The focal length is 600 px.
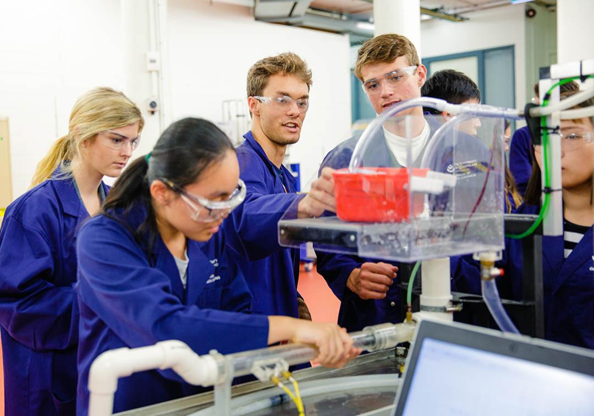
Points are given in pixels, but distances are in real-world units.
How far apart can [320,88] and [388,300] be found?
6.23 meters

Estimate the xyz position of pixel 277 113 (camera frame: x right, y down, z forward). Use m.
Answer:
(-0.06, -0.31, 1.99)

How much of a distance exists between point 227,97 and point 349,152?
18.3 feet

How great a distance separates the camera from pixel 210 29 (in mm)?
6562

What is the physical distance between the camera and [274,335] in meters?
1.17

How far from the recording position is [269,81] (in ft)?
6.63

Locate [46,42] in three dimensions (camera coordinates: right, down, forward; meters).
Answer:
(-2.19, -1.44, 5.25)

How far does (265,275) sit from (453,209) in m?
0.75

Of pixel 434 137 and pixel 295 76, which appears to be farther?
pixel 295 76

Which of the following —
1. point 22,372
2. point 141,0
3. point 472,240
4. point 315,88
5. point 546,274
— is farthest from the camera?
point 315,88

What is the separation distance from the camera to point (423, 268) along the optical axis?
1.16 meters

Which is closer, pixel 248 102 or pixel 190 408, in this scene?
pixel 190 408

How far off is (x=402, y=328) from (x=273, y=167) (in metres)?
0.89

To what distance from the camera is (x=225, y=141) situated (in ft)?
4.26

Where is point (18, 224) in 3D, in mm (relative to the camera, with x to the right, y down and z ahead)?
(-820, 48, 1771)

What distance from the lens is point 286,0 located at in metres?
6.15

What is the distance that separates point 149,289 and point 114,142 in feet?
3.12

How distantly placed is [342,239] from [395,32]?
362 centimetres

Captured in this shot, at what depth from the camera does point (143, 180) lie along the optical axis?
132 cm

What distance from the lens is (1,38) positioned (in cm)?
500

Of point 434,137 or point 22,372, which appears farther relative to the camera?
point 22,372

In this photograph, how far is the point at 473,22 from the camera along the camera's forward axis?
28.5ft

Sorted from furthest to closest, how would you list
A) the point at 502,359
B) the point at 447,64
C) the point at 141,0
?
the point at 447,64 > the point at 141,0 > the point at 502,359
